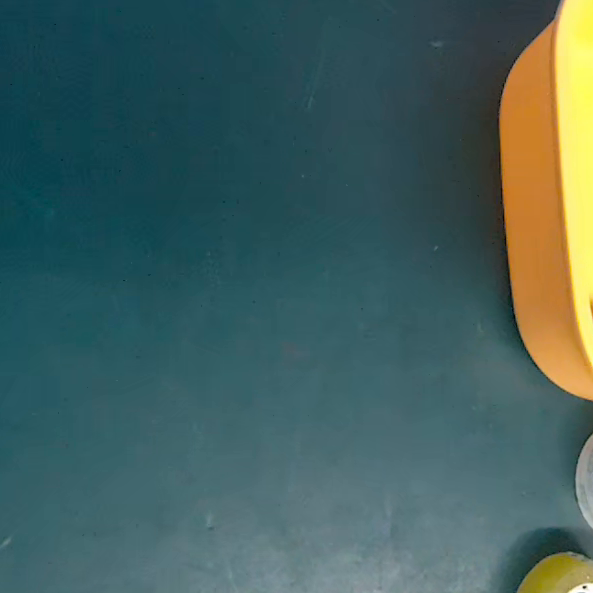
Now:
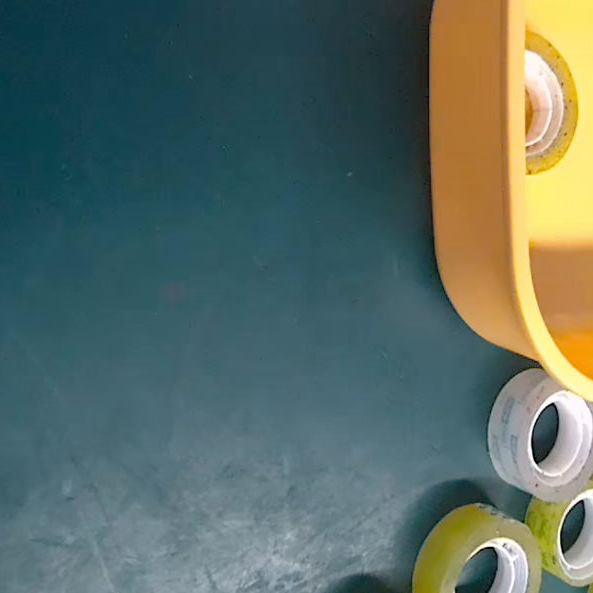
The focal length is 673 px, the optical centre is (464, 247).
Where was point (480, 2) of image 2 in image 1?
[535, 97]
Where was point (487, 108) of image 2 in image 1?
[546, 186]
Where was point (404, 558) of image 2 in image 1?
out of view
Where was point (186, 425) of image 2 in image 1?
[303, 468]
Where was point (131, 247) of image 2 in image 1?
[259, 316]
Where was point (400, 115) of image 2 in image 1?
[477, 196]
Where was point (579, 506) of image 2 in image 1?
out of view
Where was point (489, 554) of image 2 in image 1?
out of view
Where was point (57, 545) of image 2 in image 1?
[201, 569]
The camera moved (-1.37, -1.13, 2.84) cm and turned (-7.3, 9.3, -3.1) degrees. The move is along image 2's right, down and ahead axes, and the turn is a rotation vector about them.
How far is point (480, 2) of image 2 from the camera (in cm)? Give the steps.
Same point in image 1: (535, 97)
Lens distortion: small, but non-square pixels can throw off triangulation
Estimated depth ≈ 20.2 cm
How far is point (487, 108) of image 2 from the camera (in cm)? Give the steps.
Same point in image 1: (546, 186)
Lens distortion: small, but non-square pixels can throw off triangulation
Estimated depth ≈ 20.0 cm
